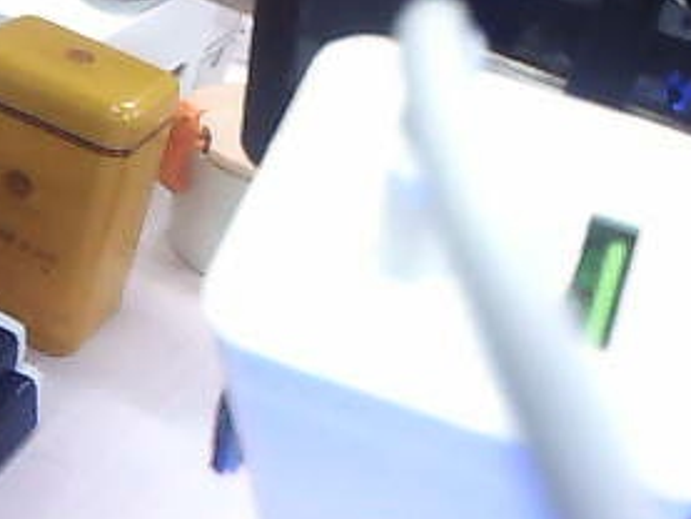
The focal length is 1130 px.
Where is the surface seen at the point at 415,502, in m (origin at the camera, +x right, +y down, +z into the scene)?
(0.007, 0.023, 0.111)

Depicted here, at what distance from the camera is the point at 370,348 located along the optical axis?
0.092 metres

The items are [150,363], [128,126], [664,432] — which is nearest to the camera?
[664,432]

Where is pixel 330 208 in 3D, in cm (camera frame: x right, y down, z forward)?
(-0.1, -0.4, 9.5)

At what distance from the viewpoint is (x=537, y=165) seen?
96mm

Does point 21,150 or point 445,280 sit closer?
point 445,280

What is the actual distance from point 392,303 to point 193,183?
20.26 inches

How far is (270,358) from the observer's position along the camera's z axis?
92mm

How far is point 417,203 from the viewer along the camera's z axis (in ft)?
0.305

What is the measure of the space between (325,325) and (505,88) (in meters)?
0.027

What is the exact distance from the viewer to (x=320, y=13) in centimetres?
16.7

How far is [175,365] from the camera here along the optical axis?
22.51 inches

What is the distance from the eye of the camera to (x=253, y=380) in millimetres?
97

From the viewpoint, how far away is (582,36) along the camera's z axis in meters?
0.174

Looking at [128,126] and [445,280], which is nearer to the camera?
[445,280]

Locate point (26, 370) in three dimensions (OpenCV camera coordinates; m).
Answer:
(-0.132, 0.045, 0.500)

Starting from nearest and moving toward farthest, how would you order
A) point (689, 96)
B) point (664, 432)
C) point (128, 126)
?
point (664, 432), point (689, 96), point (128, 126)

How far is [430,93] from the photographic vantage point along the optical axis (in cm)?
9.3

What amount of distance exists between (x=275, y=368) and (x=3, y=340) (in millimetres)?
412

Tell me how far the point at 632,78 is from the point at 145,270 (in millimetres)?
474
